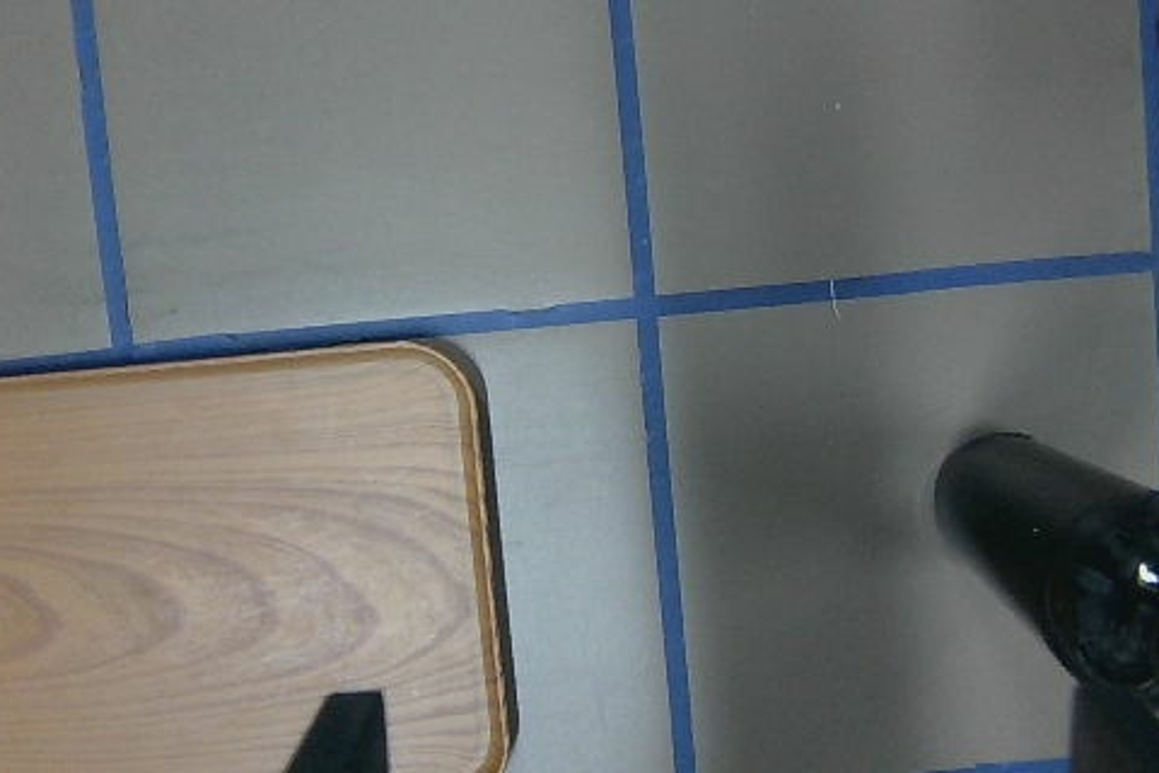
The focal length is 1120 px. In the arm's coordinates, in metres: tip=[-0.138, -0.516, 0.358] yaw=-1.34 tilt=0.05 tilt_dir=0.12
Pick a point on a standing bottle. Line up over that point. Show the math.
Standing bottle: pixel (1148, 585)
Going straight down, the gripper lands at: (657, 395)
Gap right in the image ≈ 0.152 m
Gap up in the image ≈ -0.041 m
Image right, in the arm's axes = (cos(yaw), sin(yaw)) = (cos(-1.34), sin(-1.34)) = (0.229, -0.973)
Image up, in the arm's axes = (-sin(yaw), cos(yaw)) = (0.973, 0.229)
Move = gap right × image right + gap up × image up = 0.152 × (0.229, -0.973) + (-0.041) × (0.973, 0.229) = (-0.005, -0.157) m
Goal = tip + move = (-0.138, -0.516) + (-0.005, -0.157) = (-0.143, -0.673) m
Distance to move = √((-0.005)² + (-0.157)²) = 0.157 m
Lined up already (within 0.02 m)? 0.157 ≥ 0.02, so no
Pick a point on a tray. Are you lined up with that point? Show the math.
Tray: pixel (172, 585)
Going straight down, the gripper lands at: (657, 395)
Gap right in the image ≈ -0.227 m
Gap up in the image ≈ -0.087 m
Image right, in the arm's axes = (cos(yaw), sin(yaw)) = (cos(-1.34), sin(-1.34)) = (0.229, -0.973)
Image up, in the arm's axes = (-sin(yaw), cos(yaw)) = (0.973, 0.229)
Move = gap right × image right + gap up × image up = -0.227 × (0.229, -0.973) + (-0.087) × (0.973, 0.229) = (-0.137, 0.201) m
Goal = tip + move = (-0.138, -0.516) + (-0.137, 0.201) = (-0.275, -0.315) m
Distance to move = √((-0.137)² + 0.201²) = 0.243 m
Lined up (within 0.02 m)? 0.243 ≥ 0.02, so no
